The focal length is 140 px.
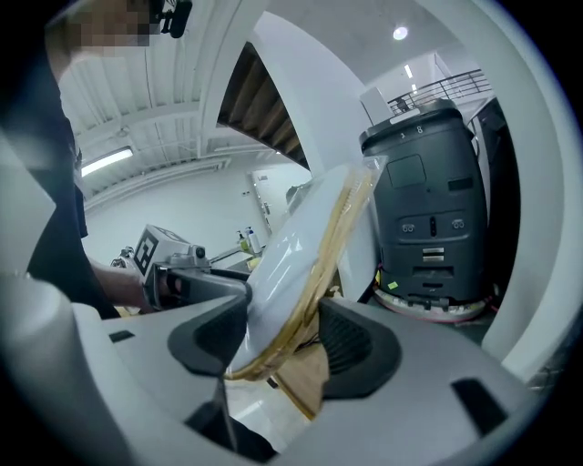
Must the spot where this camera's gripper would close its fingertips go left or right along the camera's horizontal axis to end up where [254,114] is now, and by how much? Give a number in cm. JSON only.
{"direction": "left", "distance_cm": 43.1}

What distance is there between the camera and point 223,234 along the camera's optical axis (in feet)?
9.589

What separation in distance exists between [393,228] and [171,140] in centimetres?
307.5

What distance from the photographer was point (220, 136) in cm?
192.4

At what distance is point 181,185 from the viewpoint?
2.495m

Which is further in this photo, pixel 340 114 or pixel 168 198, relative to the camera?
pixel 168 198

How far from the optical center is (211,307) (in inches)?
2.57

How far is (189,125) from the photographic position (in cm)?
155.9

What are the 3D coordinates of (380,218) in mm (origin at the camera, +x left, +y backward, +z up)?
(-510, -653, 76)

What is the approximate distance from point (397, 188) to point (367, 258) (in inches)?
20.32

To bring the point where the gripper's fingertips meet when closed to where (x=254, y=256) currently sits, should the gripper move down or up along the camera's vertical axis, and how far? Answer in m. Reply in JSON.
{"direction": "down", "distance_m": 0.115}

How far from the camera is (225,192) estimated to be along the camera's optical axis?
2987mm

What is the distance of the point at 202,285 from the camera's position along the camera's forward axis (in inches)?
4.80

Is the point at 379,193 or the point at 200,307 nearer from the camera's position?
the point at 200,307

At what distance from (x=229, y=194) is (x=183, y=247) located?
126.67 inches

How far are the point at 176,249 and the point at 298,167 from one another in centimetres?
441.3

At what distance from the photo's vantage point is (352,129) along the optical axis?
0.879m

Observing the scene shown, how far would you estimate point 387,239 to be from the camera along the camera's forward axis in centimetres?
62.7

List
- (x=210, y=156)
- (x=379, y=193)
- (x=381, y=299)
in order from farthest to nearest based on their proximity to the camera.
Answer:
(x=210, y=156) > (x=381, y=299) > (x=379, y=193)

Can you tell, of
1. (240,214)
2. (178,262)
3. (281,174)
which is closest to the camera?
(178,262)

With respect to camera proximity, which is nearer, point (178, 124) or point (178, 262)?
point (178, 262)

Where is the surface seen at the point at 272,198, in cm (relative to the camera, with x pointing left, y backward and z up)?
(33.3, -357.5, 90.6)

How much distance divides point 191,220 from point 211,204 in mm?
563

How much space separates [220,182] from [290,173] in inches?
77.91

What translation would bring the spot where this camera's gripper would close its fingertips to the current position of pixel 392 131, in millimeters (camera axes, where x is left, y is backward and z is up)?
(-458, -309, 483)

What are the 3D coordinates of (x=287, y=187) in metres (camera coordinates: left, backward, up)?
(-0.056, -3.806, 1.312)

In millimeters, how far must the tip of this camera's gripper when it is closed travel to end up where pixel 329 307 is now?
48
